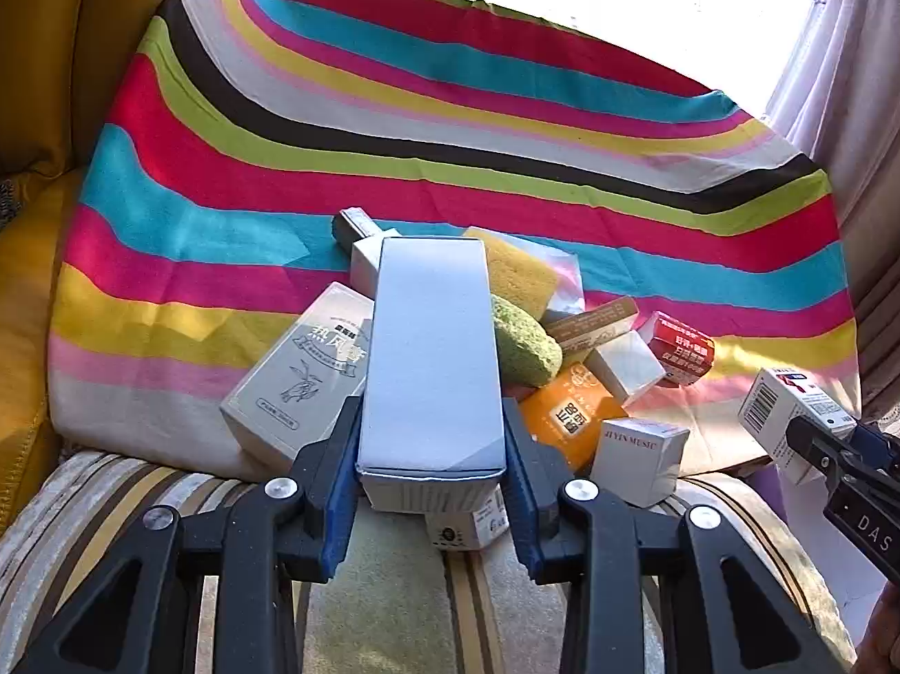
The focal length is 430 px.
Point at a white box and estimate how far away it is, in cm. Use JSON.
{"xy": [433, 422], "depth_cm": 10.1}
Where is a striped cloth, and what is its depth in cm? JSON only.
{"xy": [272, 108], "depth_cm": 40.8}
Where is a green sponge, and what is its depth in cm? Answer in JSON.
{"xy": [529, 360], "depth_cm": 20.3}
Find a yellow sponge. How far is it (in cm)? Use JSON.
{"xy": [522, 279], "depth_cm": 23.8}
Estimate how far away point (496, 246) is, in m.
0.25
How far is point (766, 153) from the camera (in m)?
0.47
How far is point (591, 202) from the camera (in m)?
0.43
